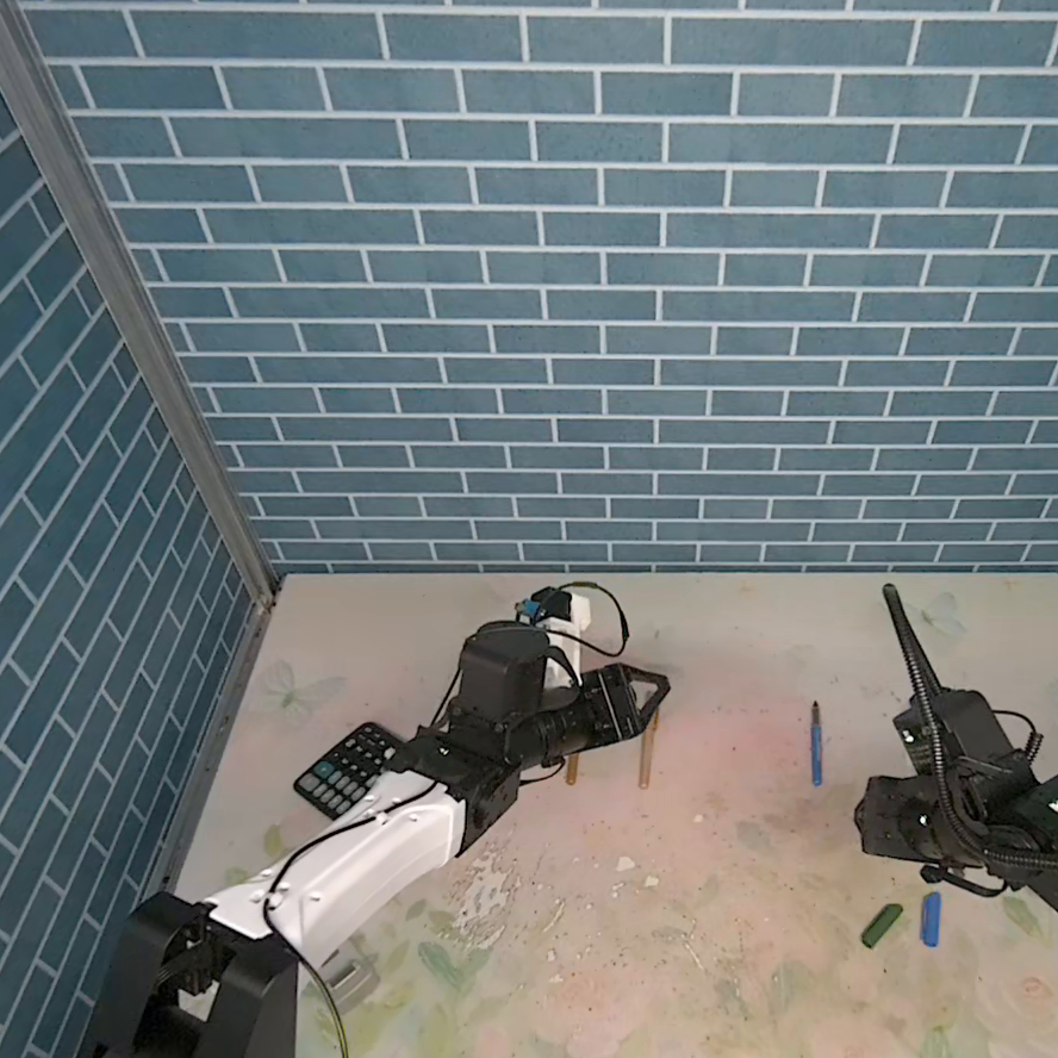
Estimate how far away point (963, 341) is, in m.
0.989
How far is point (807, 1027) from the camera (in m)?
0.855
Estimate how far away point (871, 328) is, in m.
0.974
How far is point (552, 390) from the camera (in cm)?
103.3
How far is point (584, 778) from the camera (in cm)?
103.0
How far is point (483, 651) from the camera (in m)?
0.651
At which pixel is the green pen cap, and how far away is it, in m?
(888, 916), 0.919 m
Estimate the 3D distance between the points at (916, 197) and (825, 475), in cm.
34.8
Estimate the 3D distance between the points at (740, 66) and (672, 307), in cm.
23.5
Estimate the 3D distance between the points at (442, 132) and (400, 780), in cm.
61.7
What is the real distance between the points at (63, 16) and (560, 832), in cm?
88.2
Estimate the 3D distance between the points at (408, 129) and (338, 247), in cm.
14.6
